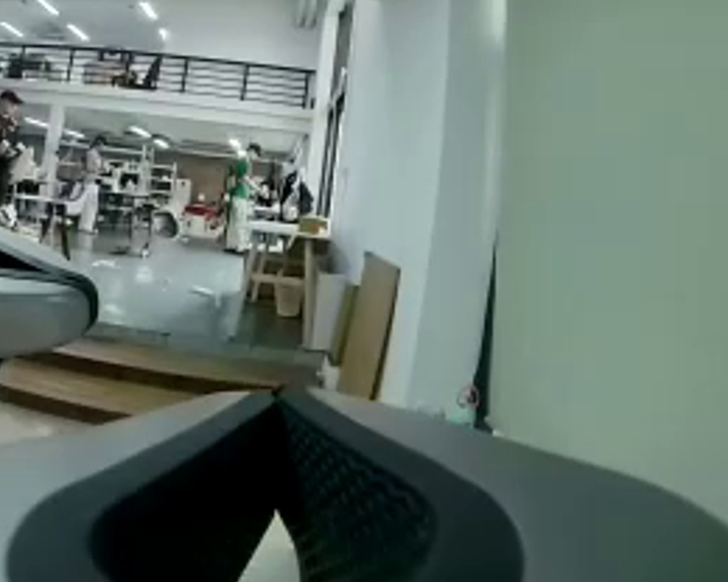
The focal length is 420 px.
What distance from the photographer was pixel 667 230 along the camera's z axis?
80.7 centimetres

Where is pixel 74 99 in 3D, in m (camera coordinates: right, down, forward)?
(-3.138, -1.995, 3.588)

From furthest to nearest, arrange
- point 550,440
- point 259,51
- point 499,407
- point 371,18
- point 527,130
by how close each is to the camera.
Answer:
point 259,51
point 371,18
point 499,407
point 527,130
point 550,440

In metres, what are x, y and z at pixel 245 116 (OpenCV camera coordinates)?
(-1.213, -1.800, 3.998)

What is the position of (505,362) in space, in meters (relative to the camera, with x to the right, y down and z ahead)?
(0.470, 0.244, 1.448)

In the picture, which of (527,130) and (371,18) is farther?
(371,18)

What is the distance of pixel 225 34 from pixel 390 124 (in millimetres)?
2873

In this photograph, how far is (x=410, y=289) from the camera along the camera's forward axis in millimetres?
1659

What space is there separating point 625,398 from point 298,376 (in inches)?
74.30

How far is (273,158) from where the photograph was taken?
424.8 centimetres

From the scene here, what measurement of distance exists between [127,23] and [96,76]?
0.748 metres

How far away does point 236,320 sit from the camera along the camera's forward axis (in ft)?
10.018

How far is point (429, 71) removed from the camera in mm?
1525

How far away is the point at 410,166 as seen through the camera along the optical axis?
1731mm

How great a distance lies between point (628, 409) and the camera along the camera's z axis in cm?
90.2

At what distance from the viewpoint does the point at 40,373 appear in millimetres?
1997

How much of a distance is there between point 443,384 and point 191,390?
144.0 cm

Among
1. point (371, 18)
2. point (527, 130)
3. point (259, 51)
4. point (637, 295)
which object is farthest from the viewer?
point (259, 51)

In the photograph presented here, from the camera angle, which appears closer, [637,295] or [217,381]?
[637,295]

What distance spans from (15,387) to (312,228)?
6.466 ft

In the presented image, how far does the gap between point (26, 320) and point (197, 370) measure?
242.3 cm

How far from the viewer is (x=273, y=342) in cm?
285.0

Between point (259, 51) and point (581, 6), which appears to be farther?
point (259, 51)
